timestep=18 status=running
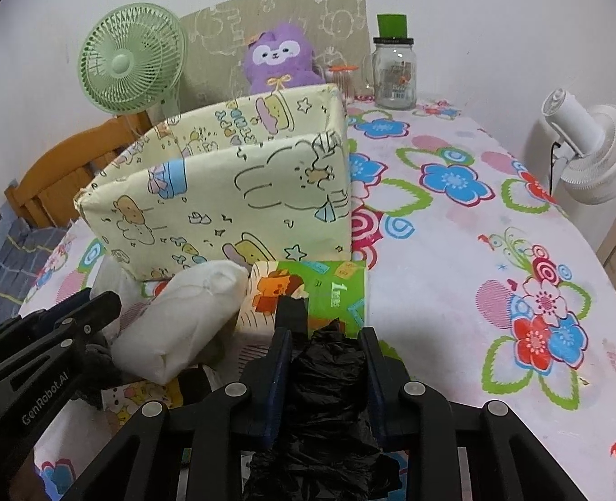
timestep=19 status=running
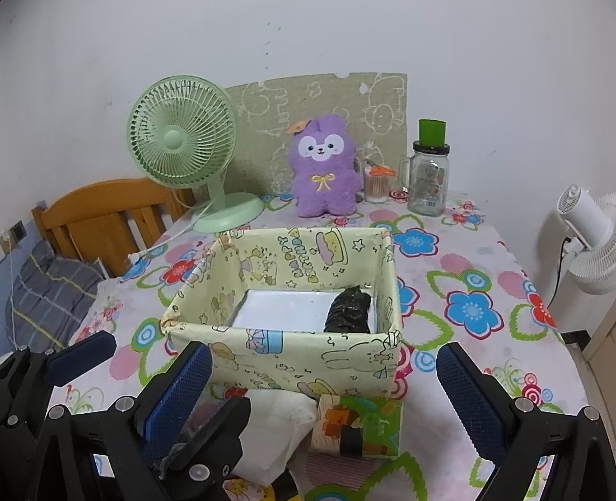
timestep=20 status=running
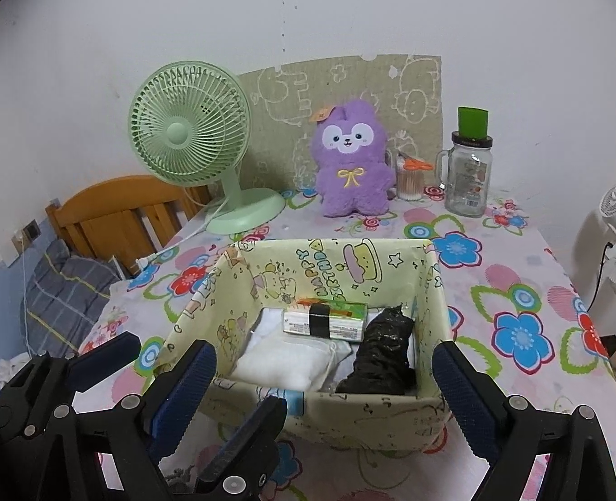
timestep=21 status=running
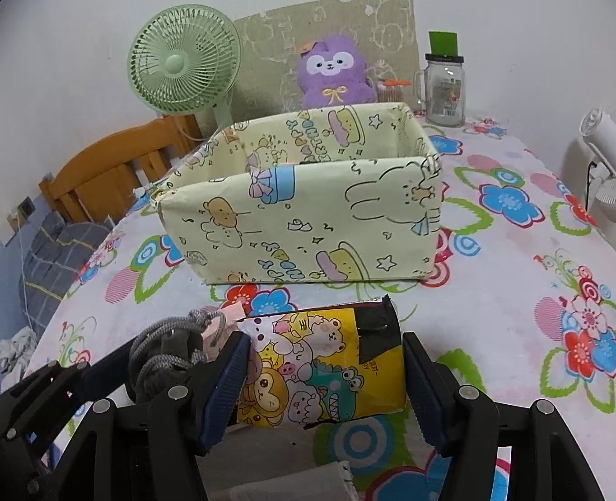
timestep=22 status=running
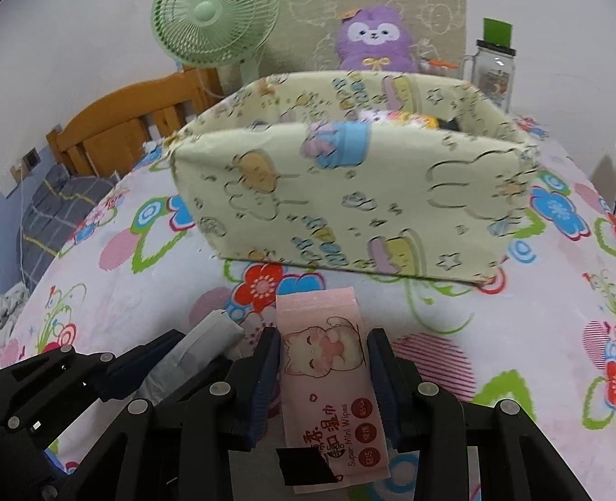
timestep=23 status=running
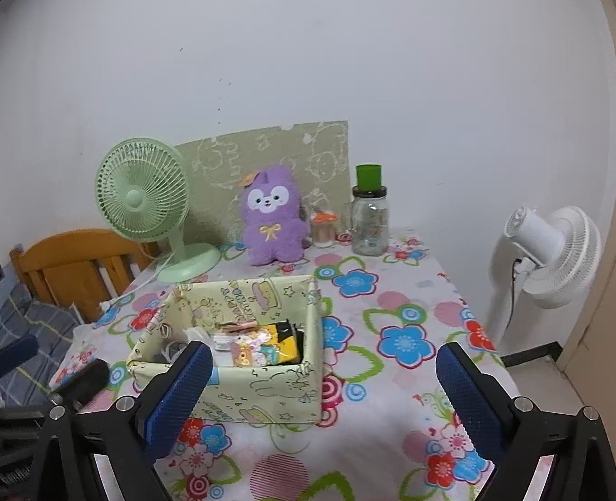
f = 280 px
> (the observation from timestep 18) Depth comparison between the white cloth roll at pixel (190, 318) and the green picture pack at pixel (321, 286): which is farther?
My answer is the green picture pack.
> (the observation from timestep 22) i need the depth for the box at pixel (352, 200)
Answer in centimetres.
It's about 12.9 cm away.
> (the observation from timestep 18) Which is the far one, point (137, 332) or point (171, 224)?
That would be point (171, 224).
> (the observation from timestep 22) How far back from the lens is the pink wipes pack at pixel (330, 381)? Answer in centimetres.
Roughly 10.5 cm from the viewpoint.
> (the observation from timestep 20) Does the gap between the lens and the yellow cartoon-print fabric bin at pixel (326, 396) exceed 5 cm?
Yes.
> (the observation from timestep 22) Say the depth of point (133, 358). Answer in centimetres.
That's 10.5 cm.
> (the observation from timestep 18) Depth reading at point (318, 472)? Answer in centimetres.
It's about 7.3 cm away.
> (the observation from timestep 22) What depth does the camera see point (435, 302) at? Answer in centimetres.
It's roughly 15.4 cm from the lens.
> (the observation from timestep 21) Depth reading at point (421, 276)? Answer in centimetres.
I'd estimate 18.7 cm.
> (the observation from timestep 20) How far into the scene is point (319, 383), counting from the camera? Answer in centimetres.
20.0 cm or so.
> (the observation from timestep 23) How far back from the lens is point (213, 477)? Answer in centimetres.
Around 19.7 cm.
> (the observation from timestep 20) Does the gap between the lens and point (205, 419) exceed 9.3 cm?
Yes.
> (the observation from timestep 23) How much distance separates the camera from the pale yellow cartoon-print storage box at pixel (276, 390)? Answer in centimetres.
Its depth is about 22.1 cm.
